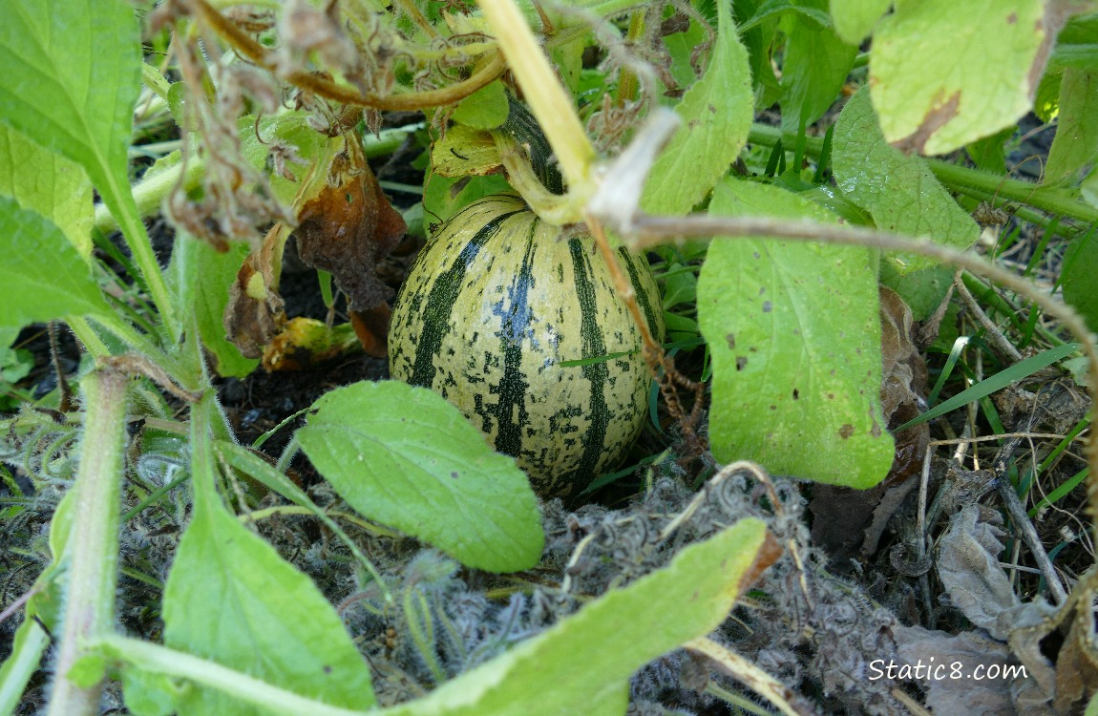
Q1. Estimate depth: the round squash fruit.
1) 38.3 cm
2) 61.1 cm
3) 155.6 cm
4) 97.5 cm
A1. 2) 61.1 cm

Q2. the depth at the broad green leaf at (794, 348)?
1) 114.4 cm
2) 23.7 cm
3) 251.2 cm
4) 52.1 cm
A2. 4) 52.1 cm

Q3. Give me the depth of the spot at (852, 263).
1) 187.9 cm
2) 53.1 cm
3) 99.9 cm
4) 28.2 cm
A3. 2) 53.1 cm

